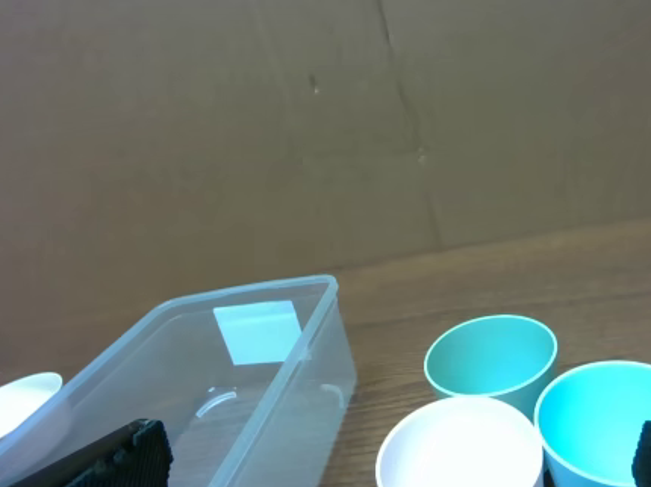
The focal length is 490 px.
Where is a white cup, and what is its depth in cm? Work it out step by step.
Position in the image: (462, 454)
Opposite edges: (376, 469), (541, 469)
Apparent span = 541 − 376 = 165 px
Actual span ≈ 7.4 cm
Distance = focal length × actual span / apparent span = 490 × 7.4 / 165 = 22.0 cm
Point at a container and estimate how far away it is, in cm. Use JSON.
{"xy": [233, 368], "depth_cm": 46.7}
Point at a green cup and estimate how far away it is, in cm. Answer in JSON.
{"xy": [492, 356], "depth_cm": 32.6}
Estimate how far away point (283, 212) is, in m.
0.660
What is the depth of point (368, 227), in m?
0.647
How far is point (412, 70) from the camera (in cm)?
54.9
